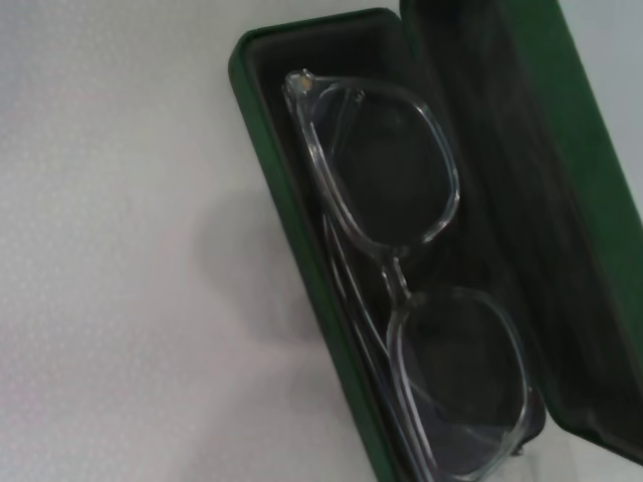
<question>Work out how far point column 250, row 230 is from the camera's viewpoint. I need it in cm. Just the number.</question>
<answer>20.0</answer>
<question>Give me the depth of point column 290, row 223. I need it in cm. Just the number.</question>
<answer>19.5</answer>
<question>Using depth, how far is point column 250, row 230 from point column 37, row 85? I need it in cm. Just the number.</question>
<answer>7.6</answer>
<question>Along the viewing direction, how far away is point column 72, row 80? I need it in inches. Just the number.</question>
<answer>7.3</answer>
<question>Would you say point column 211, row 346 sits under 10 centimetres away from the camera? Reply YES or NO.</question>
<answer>NO</answer>
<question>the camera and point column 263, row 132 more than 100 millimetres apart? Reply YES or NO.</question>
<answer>YES</answer>
